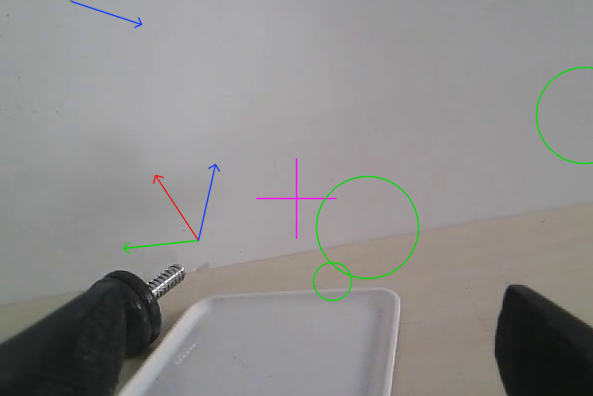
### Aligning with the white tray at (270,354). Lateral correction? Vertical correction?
left: 4.5 centimetres, down: 26.9 centimetres

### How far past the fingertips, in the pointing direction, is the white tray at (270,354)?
31.3 centimetres

